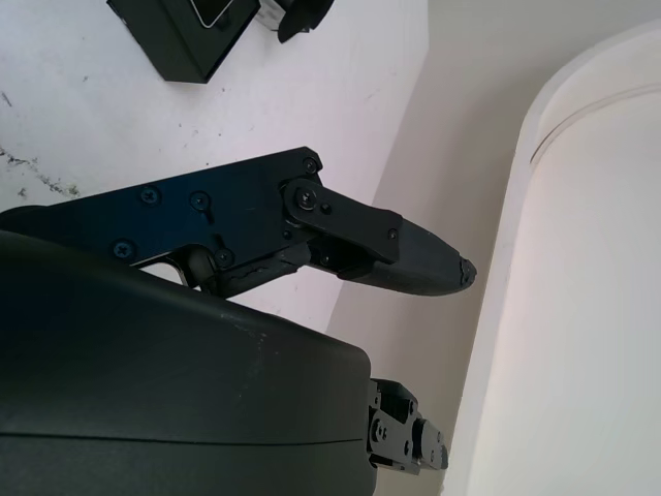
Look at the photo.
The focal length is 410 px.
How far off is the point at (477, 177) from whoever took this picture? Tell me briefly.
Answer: The point at (477, 177) sits about 110.1 cm away.
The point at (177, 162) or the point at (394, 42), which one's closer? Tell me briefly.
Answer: That would be the point at (177, 162).
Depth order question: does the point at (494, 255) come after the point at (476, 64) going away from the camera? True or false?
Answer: False
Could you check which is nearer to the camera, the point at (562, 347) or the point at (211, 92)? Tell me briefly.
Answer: The point at (211, 92) is closer to the camera.
